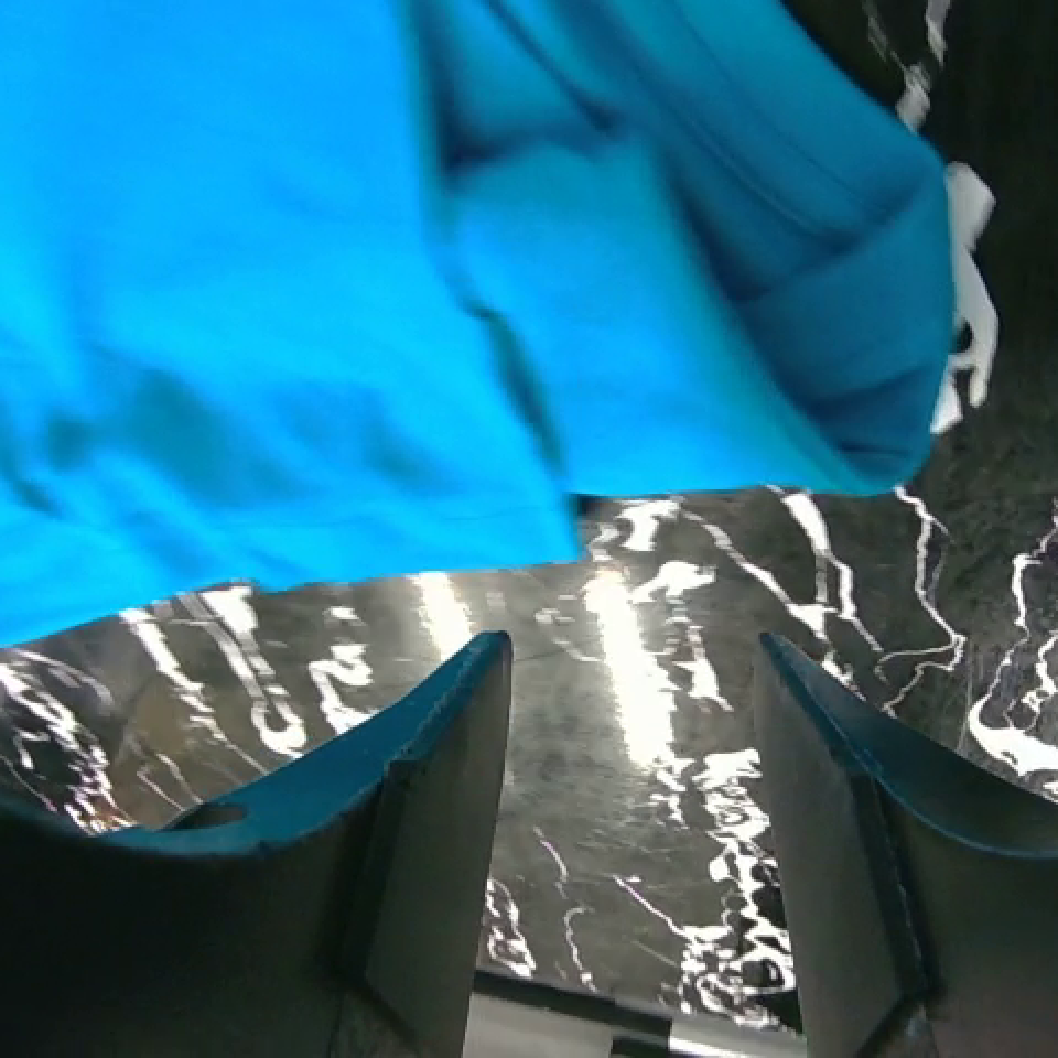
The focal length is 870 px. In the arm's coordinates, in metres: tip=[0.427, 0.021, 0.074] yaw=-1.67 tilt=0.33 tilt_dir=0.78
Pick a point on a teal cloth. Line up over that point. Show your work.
Teal cloth: at (314, 287)
Where the gripper would land: (700, 462)
Error right in the picture: about -0.076 m
Error up in the picture: about 0.042 m
Picture right, in the arm's axes = (cos(yaw), sin(yaw)) = (cos(-1.67), sin(-1.67)) = (-0.099, -0.995)
Picture up, in the arm's axes = (-sin(yaw), cos(yaw)) = (0.995, -0.099)
Move = error right * picture right + error up * picture up = -0.076 * (-0.099, -0.995) + 0.042 * (0.995, -0.099) = (0.049, 0.071) m
Target = tip + move = (0.427, 0.021) + (0.049, 0.071) = (0.476, 0.092) m
Length of the move = sqrt(0.049^2 + 0.071^2) = 0.086 m
Already lined up (within 0.02 m)? 0.086 >= 0.02, so no
